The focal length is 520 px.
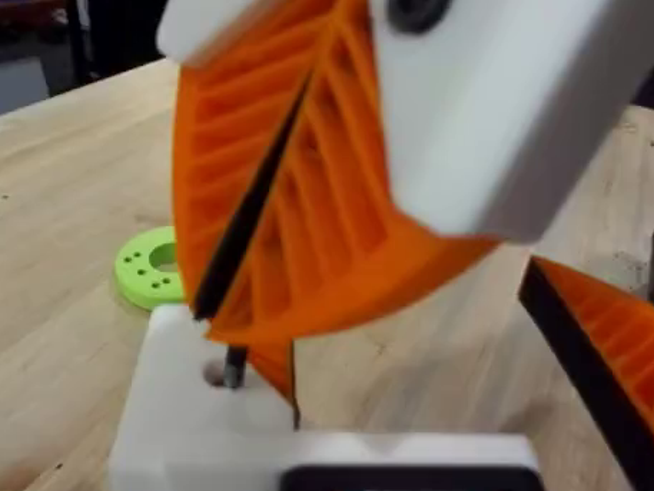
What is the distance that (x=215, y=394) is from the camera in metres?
0.147

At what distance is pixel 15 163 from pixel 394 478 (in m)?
0.557

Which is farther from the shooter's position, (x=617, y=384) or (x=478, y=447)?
(x=617, y=384)

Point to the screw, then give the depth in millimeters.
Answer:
[232,368], 150 millimeters

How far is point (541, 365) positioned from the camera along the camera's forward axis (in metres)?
0.393

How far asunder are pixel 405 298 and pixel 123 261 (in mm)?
338

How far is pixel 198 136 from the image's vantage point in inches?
5.10

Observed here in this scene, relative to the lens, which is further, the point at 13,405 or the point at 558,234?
the point at 558,234

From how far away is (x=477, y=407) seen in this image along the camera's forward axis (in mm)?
355

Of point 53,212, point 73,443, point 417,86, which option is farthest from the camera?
point 53,212

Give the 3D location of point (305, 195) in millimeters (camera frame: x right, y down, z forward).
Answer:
(-5, -10, 108)

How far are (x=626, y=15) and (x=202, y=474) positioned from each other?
102 mm

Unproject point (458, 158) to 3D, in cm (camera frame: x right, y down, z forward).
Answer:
(2.0, -1.3, 8.1)

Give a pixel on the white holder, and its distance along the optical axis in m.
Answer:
(185,417), 0.113 m

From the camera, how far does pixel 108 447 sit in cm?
29.4

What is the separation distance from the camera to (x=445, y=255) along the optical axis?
0.093m

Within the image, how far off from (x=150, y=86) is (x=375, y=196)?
0.706 meters

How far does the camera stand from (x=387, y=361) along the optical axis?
376mm

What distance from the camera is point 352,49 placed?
102 mm
